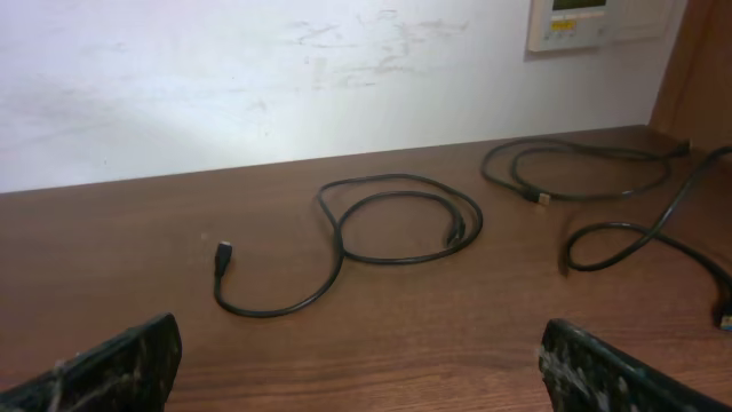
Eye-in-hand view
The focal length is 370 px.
Compare the depth of the spot at pixel [662, 311] and the spot at pixel [662, 219]. Which is farther? Tell me briefly.

It's the spot at pixel [662, 219].

How far is the spot at pixel [667, 41] away from the spot at pixel [516, 24]? Round it. Tell me briefly.

Roughly 25cm.

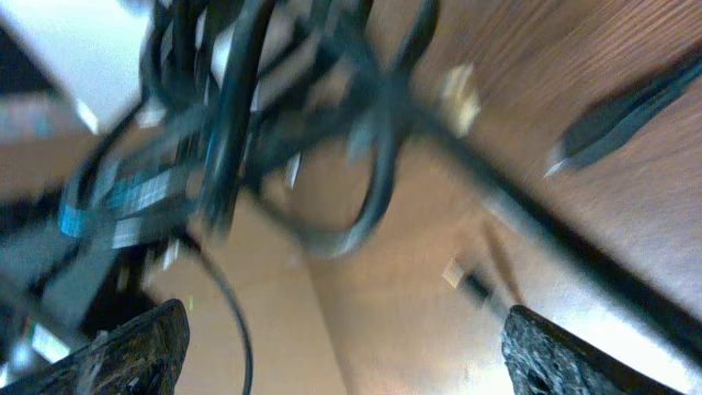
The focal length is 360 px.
Compare the depth of the spot at pixel [273, 330] and the spot at pixel [443, 57]. Which is farther? Tell me briefly.

It's the spot at pixel [273, 330].

How far is the spot at pixel [115, 360] away from the spot at pixel [443, 57]? Round it. Tell me briefly.

Roughly 24cm.

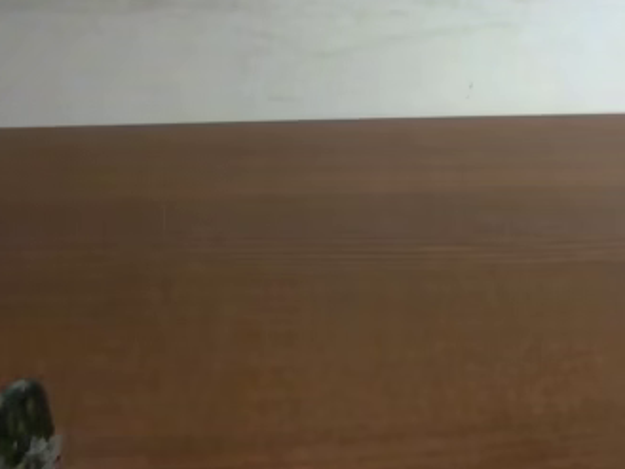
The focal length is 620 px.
Compare the depth of the spot at pixel [0, 46] and the spot at pixel [65, 192]. Which is farther? Tell me briefly.

It's the spot at pixel [0, 46].

How far is the spot at pixel [0, 46] away from the spot at pixel [99, 388]? Round it. Tell me briefly.

Roughly 41cm.

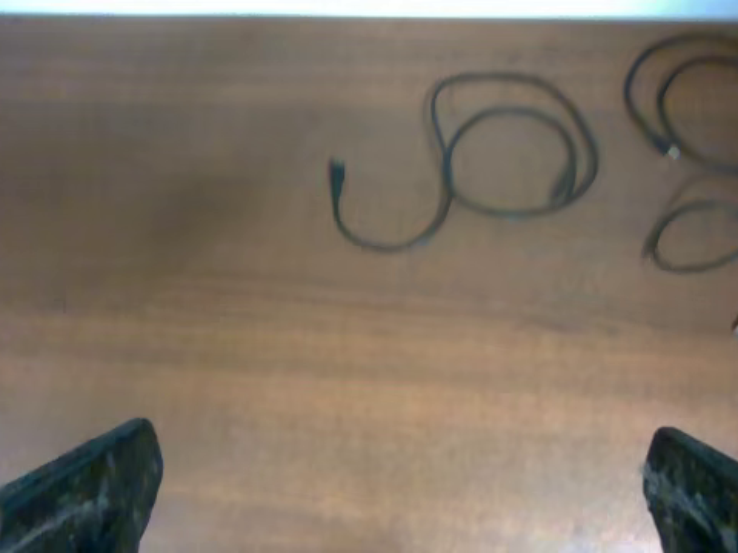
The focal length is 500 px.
Compare the depth of the spot at pixel [83, 146] and the spot at pixel [415, 237]. Which is farther? Tell me briefly.

It's the spot at pixel [83, 146].

How far is the spot at pixel [595, 314] away from the spot at pixel [31, 51]? Round it. Tell me briefly.

Roughly 80cm.

